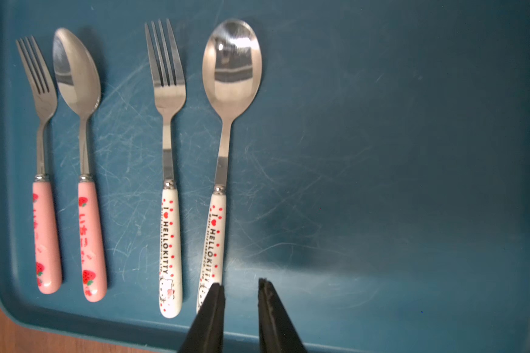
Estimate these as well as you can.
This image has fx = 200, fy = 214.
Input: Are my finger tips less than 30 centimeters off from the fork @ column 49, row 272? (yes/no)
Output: yes
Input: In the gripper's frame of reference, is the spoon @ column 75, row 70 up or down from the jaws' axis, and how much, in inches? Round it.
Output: The gripper should go 3 inches up.
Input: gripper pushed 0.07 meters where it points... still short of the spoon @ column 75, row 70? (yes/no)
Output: yes
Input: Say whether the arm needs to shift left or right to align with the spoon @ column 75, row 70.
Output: The answer is left.
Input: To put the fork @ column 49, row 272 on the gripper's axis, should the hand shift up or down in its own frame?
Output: You'd move down.
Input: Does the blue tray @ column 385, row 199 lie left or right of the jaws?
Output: I'd say right.
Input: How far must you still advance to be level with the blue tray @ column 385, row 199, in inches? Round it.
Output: 2 inches ahead.
